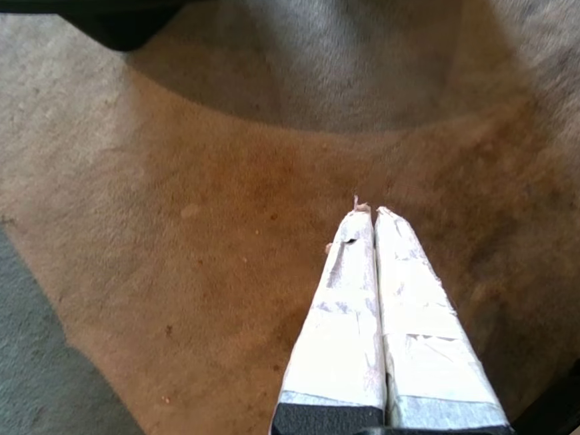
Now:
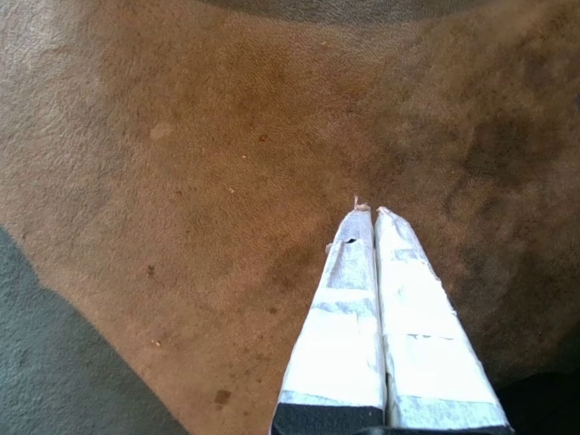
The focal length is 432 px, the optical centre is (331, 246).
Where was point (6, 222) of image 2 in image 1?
[46, 287]
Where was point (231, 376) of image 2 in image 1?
[234, 433]
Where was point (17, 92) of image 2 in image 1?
[76, 180]
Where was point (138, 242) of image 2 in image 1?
[160, 304]
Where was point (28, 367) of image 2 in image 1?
[40, 425]
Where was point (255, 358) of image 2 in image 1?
[258, 415]
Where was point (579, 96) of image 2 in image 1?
[527, 185]
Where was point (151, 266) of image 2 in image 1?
[169, 325]
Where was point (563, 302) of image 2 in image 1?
[537, 359]
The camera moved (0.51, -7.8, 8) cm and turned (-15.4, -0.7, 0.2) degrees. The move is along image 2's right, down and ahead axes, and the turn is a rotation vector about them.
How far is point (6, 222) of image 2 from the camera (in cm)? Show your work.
Same point in image 1: (46, 287)
Lens distortion: small
With the camera's turn undone = (46, 287) rotated by (15.4, 0.7, -0.2) degrees = (51, 171)
Shift in y = 171 - 222 = -51 px
Pixels from centre = 171 - 246 = -75 px
Depth = (focal length · move down - pixels from centre · move ahead) / shift = (432 · (-7.8) - (-75) · 8) / (-51) = (-3369.6 - (-600)) / (-51) = -2769.6 / (-51) = 54.3 cm
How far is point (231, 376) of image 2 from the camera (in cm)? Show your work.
Same point in image 1: (234, 433)
Lens distortion: small
With the camera's turn undone = (234, 433) rotated by (15.4, 0.7, -0.2) degrees = (247, 307)
Shift in y = 307 - 376 = -69 px
Pixels from centre = 307 - 246 = 61 px
Depth = (focal length · move down - pixels from centre · move ahead) / shift = (432 · (-7.8) - 61 · 8) / (-69) = (-3369.6 - 488) / (-69) = -3857.6 / (-69) = 55.9 cm
